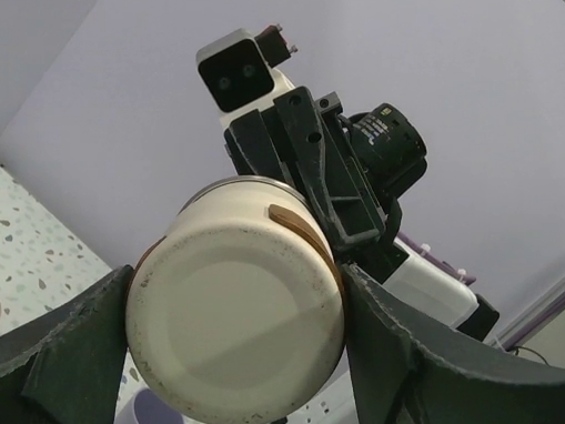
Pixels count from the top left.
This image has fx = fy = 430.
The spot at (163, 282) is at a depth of 4.6 inches.
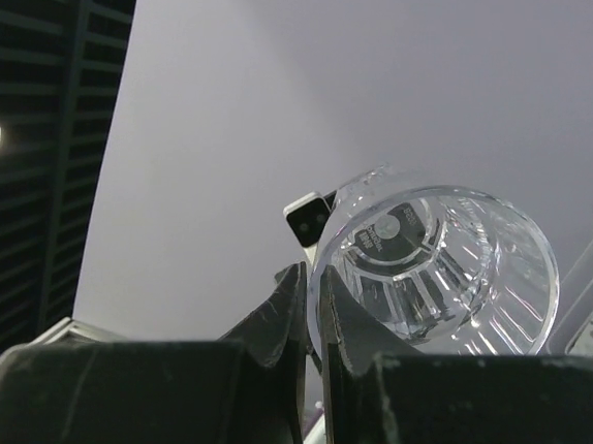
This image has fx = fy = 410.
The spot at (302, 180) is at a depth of 28.4 inches.
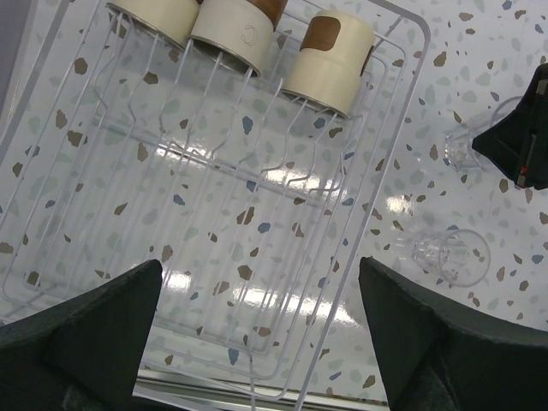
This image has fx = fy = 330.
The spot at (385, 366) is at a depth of 4.5 inches.
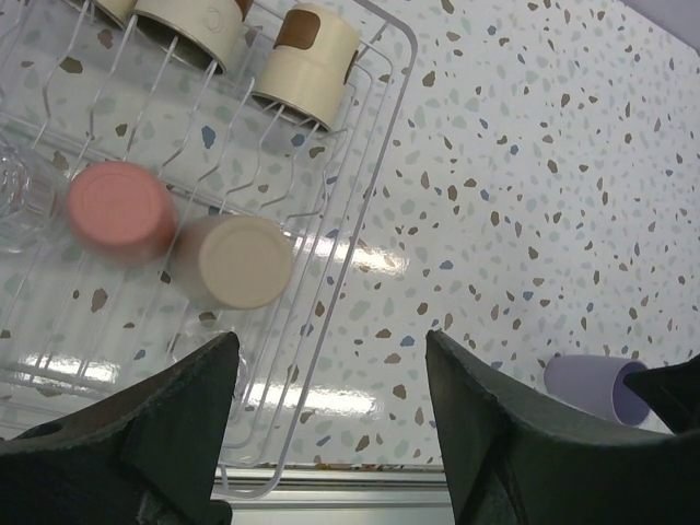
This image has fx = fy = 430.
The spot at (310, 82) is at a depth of 13.5 inches.
